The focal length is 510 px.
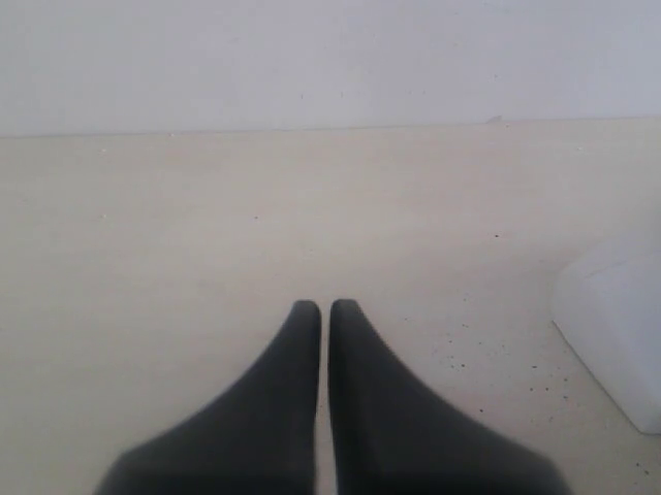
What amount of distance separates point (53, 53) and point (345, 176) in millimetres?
377

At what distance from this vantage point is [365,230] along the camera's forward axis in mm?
468

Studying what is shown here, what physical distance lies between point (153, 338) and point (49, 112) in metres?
0.43

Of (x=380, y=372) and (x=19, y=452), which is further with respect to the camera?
(x=19, y=452)

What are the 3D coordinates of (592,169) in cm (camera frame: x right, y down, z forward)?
(29.9, -6.2, 57.9)

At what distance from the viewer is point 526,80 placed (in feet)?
2.25

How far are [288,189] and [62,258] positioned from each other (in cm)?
22.0

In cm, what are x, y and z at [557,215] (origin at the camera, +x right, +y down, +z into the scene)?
(22.3, -1.0, 49.7)

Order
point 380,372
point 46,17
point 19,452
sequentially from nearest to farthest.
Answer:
1. point 380,372
2. point 19,452
3. point 46,17

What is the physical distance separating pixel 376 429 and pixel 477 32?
66.2 centimetres

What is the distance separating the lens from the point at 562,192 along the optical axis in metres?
0.54

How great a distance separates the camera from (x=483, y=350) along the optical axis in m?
0.34

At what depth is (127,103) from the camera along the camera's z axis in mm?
651

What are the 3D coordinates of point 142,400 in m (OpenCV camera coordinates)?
(-0.114, 0.108, 0.317)

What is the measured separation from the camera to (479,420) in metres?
0.30

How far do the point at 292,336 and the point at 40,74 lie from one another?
655mm

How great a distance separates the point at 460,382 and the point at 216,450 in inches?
11.38

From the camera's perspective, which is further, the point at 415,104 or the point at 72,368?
the point at 415,104

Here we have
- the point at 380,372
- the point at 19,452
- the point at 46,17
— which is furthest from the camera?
the point at 46,17

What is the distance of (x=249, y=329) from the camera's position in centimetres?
36.5

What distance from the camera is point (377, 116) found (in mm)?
693

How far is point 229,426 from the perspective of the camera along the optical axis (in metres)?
0.07
